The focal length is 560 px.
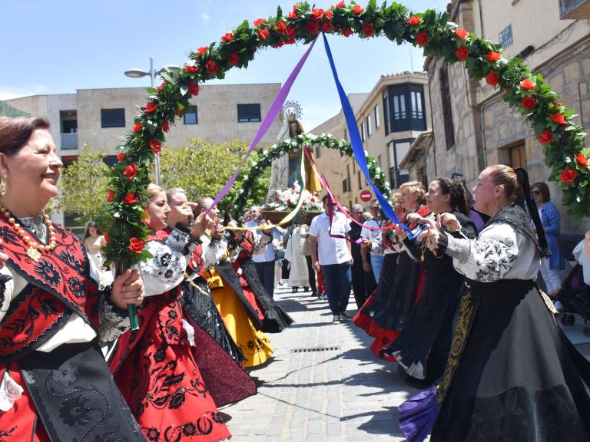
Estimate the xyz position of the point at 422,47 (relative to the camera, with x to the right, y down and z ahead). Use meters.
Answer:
(0.94, -1.28, 4.09)

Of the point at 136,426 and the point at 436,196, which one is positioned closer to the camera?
the point at 136,426

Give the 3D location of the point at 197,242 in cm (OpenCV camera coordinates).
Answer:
(-66, 14, 385)

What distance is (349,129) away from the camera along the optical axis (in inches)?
185

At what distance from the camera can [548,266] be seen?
7775mm

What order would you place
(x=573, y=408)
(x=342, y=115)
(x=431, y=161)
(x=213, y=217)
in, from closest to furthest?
(x=573, y=408)
(x=213, y=217)
(x=431, y=161)
(x=342, y=115)

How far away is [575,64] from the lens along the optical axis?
7.88 meters

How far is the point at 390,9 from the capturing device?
13.2 feet

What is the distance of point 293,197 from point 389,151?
76.5 ft

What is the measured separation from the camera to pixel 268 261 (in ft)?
34.8

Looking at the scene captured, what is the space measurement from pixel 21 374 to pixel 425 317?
3.84 meters

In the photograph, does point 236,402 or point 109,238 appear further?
point 236,402

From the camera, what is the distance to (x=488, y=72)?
12.4ft

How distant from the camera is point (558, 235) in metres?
7.73

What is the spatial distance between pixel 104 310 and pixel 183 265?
1087 millimetres

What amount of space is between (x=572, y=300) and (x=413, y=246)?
307cm

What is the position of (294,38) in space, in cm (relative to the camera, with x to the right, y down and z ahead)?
(0, -134, 411)

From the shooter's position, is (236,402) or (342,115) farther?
(342,115)

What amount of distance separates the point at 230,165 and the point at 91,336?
91.0 feet

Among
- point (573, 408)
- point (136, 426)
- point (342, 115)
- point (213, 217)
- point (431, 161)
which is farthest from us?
point (342, 115)

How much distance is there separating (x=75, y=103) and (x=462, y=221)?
123ft

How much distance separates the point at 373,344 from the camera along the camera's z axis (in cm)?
608

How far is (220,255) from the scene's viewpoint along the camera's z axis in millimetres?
6092
